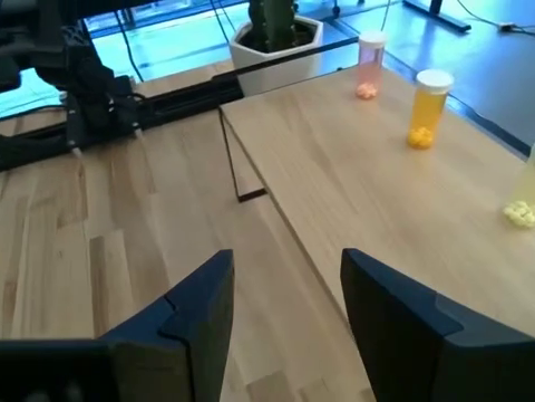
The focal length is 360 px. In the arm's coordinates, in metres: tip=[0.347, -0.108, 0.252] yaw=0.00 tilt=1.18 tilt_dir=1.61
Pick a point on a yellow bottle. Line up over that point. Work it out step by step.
Yellow bottle: pixel (436, 79)
Where the gripper would land: below the image
Error right in the image ≈ 0.122 m
Error up in the image ≈ 0.199 m
Image right, in the arm's axes = (cos(yaw), sin(yaw)) = (cos(0.00), sin(0.00)) = (1.000, 0.000)
Image up, in the arm's axes = (-sin(yaw), cos(yaw)) = (0.000, 1.000)
Move = error right · image right + error up · image up = 0.122 · (1.000, 0.000) + 0.199 · (0.000, 1.000) = (0.122, 0.199) m
Target = tip + move = (0.347, -0.108) + (0.122, 0.199) = (0.469, 0.091) m
Length of the move = √(0.122² + 0.199²) = 0.233 m
Lined up before moving (within 0.02 m)? 0.233 ≥ 0.02, so no
